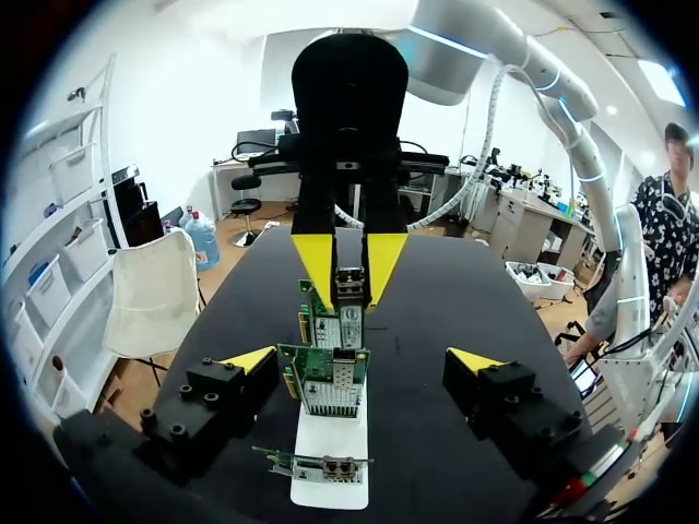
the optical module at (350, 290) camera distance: 11cm
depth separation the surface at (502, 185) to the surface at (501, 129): 48cm
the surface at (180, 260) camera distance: 84cm
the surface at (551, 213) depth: 144cm
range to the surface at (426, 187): 255cm
